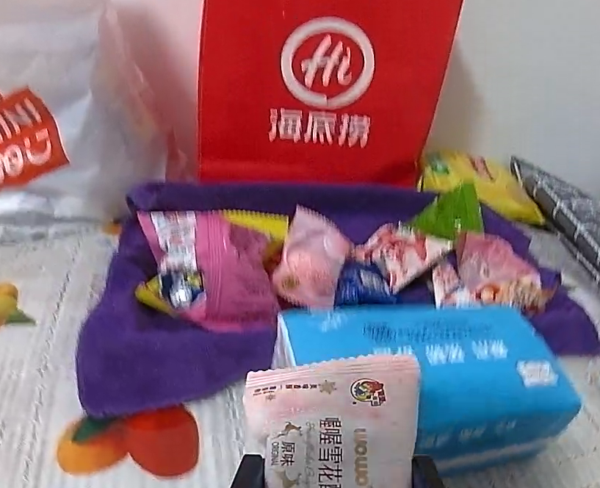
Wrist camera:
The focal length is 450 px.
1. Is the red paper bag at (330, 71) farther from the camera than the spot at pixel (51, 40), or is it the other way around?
The red paper bag at (330, 71).
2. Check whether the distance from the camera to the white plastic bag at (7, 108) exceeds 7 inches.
Yes.
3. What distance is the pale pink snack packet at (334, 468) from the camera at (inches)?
About 3.8 inches.
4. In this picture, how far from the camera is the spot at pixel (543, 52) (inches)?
About 20.4 inches.
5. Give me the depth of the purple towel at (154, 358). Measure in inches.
About 9.2 inches.
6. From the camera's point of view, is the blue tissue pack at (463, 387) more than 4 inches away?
Yes.
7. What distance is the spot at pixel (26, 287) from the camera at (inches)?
About 12.7 inches.
